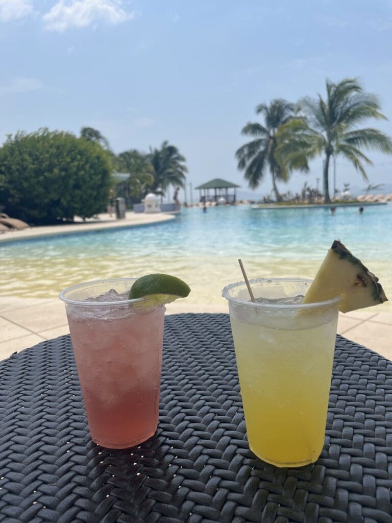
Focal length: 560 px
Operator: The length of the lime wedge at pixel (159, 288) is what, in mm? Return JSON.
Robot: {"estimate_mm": 44}
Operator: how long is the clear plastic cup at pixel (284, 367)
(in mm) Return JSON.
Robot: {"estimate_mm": 134}
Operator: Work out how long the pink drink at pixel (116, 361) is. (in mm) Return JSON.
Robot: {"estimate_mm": 129}
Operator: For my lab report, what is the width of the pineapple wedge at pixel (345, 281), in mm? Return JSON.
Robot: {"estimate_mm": 52}
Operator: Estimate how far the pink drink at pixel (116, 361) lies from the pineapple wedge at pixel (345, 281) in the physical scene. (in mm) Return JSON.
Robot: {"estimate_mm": 181}
